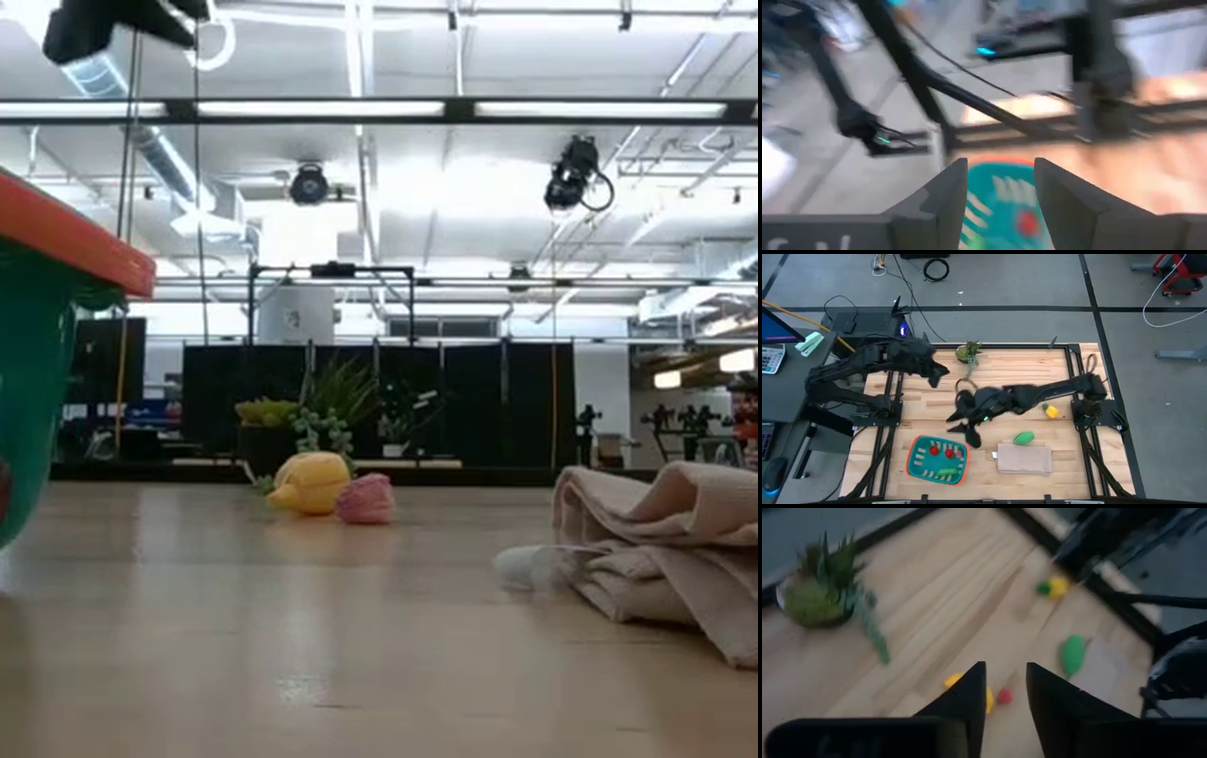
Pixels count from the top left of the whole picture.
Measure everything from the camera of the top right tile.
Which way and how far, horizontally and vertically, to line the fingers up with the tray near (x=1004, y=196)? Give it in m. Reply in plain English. Go 0.03 metres to the right and 0.22 metres down.
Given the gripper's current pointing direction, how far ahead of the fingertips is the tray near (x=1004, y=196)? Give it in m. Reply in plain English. 0.26 metres or so.
